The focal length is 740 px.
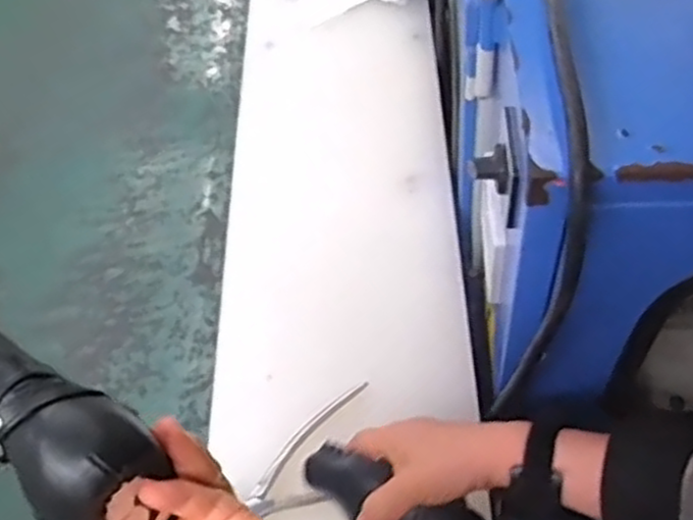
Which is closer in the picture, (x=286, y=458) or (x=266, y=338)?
(x=286, y=458)

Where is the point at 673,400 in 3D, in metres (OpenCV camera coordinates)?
(0.419, 0.181, 0.913)

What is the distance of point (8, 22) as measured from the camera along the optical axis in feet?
3.639

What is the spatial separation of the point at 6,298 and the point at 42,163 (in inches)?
7.87

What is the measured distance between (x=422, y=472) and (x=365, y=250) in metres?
0.314

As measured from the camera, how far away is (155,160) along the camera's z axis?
0.973m

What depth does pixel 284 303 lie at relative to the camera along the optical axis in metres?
0.775

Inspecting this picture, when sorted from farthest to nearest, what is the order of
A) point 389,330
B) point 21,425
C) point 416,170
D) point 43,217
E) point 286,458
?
1. point 43,217
2. point 416,170
3. point 389,330
4. point 286,458
5. point 21,425

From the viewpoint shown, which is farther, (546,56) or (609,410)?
(609,410)

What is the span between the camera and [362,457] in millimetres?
560

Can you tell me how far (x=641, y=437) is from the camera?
29.36 inches

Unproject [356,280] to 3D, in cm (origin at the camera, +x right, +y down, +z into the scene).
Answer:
(1.2, 2.1, 77.4)

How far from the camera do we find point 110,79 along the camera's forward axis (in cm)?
107.0

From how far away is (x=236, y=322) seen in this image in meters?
0.770

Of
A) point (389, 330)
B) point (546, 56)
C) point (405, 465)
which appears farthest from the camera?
point (389, 330)

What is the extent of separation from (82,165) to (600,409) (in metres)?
0.689

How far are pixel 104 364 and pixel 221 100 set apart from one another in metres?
0.383

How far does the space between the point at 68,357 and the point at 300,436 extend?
11.35 inches

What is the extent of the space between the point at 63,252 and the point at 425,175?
1.376 feet

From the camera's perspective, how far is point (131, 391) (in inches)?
31.08

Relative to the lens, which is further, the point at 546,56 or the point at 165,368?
the point at 165,368

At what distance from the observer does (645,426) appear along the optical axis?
2.490ft

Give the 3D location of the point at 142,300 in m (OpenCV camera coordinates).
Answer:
(-0.216, 0.042, 0.854)
